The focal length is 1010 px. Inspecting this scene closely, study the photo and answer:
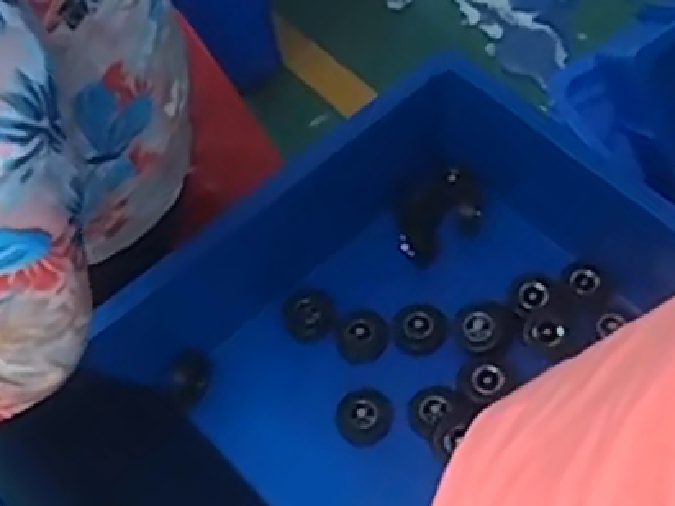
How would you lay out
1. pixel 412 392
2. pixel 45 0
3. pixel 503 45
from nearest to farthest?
pixel 45 0 → pixel 412 392 → pixel 503 45

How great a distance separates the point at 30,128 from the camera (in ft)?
1.352

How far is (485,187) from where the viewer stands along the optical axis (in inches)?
33.03

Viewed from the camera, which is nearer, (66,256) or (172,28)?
(66,256)

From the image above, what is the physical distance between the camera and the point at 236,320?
780mm

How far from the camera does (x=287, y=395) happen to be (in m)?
0.768

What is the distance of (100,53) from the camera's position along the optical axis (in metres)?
0.640

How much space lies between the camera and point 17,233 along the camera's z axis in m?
0.417

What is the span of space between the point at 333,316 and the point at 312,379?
5.3cm

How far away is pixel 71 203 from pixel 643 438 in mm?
301

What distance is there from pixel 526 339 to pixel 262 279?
209 mm

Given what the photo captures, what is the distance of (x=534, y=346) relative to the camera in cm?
74.6

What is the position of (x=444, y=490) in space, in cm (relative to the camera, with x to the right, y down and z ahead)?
(3.3, 7.4, 30.5)

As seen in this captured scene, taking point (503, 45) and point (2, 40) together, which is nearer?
point (2, 40)

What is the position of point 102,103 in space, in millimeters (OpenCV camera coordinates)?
(-148, -94, 667)

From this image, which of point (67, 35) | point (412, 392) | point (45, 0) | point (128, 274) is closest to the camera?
point (45, 0)

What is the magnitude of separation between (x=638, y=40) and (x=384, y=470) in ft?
1.905

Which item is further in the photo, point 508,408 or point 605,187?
point 605,187

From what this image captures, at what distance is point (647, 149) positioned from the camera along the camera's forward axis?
3.546ft

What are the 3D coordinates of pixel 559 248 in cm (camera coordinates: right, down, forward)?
(18.2, -0.4, 81.3)

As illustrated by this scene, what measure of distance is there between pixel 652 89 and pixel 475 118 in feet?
1.211

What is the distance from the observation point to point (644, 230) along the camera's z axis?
719 millimetres

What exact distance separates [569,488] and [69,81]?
479 mm
